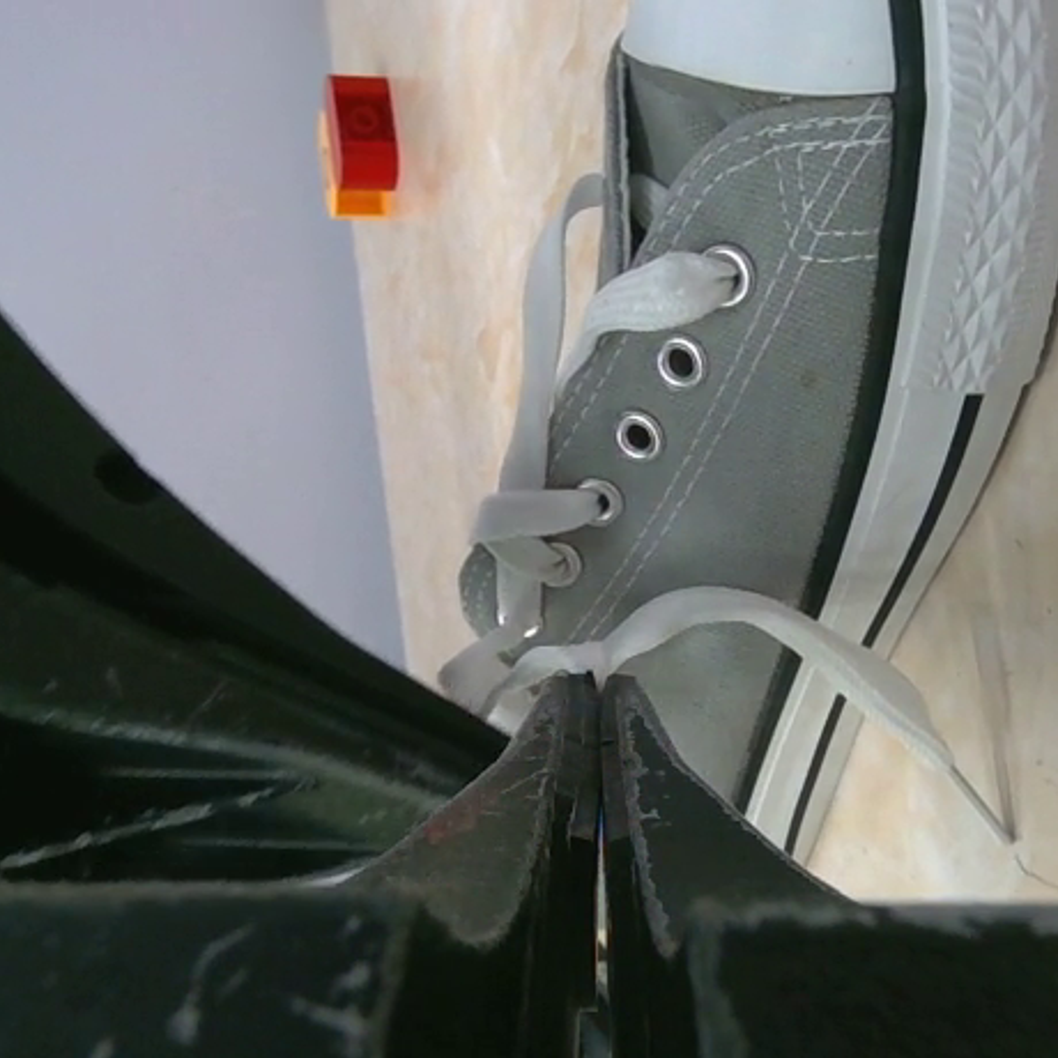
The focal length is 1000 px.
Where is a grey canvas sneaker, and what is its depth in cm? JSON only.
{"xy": [764, 419], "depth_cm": 15.4}
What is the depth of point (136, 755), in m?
0.15
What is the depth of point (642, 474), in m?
0.17
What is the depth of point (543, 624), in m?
0.19
